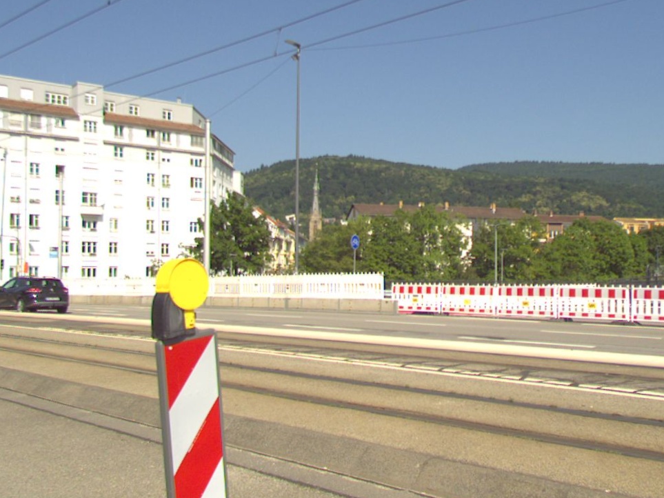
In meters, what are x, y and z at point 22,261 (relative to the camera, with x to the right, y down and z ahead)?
(-33.99, 1.31, 78.22)

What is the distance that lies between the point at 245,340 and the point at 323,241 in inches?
2545

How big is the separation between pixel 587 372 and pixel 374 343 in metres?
4.80

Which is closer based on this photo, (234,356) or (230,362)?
(230,362)

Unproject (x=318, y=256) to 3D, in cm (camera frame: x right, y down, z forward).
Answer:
(-139, 80, 7867)

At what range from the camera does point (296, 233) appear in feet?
109

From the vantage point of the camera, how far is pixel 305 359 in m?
9.66

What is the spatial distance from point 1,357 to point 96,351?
137 cm

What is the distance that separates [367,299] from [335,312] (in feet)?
5.32

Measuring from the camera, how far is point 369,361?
9.56 m

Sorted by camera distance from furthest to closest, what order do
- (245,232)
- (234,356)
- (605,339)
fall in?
(245,232)
(605,339)
(234,356)

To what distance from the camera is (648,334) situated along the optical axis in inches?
637

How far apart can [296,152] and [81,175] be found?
55983 mm

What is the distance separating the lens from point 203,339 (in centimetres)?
1347

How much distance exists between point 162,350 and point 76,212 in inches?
2967

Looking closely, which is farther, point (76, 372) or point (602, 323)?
point (602, 323)

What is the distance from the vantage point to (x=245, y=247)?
70081 mm

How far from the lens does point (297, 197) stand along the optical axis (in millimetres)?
33236

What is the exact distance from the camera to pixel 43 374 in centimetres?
880

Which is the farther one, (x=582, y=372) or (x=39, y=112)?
(x=39, y=112)

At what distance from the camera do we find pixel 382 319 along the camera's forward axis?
22.7m

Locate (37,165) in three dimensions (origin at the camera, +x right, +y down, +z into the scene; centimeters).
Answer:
(-3281, -906, 7940)

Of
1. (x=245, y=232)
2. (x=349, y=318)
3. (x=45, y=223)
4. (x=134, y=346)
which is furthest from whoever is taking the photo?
(x=45, y=223)
